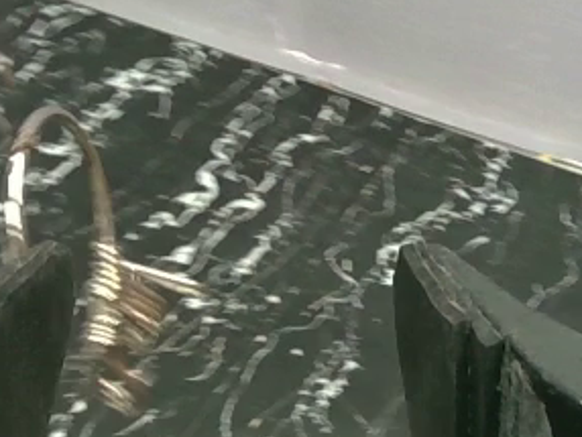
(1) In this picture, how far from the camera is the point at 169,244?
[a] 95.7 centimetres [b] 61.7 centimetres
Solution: b
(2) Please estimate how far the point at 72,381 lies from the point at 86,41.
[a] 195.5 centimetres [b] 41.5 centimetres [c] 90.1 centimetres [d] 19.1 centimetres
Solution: b
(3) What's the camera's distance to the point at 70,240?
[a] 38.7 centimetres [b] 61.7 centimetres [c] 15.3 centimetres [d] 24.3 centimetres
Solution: b
